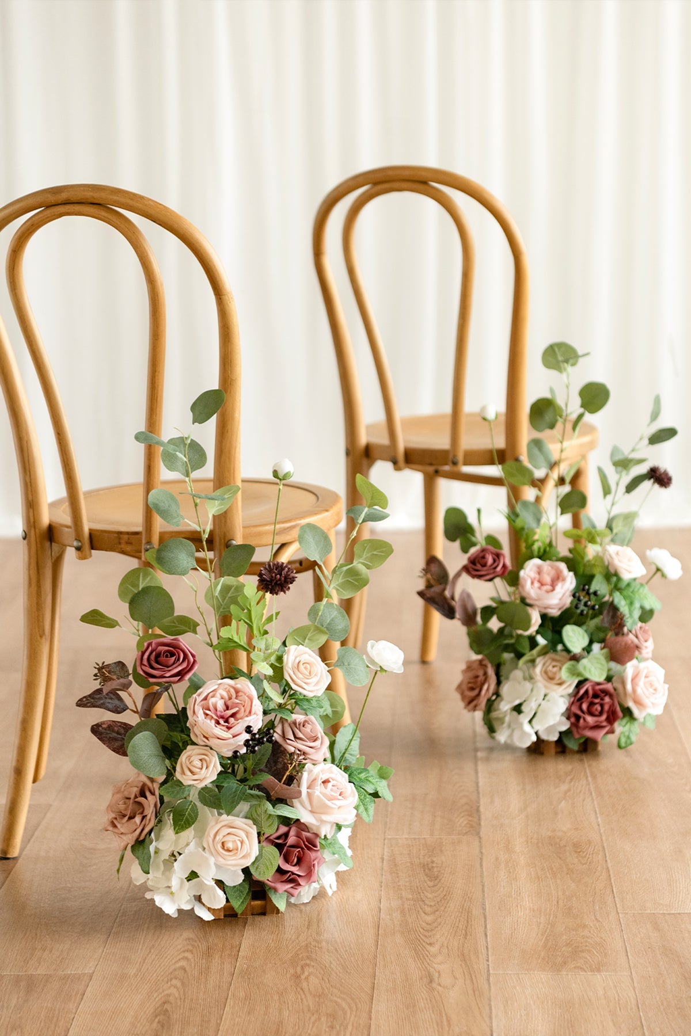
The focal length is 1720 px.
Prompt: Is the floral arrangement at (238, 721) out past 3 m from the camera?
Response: no

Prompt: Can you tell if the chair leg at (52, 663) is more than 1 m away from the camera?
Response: yes

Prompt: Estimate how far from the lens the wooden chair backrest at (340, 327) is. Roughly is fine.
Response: 2.9 m

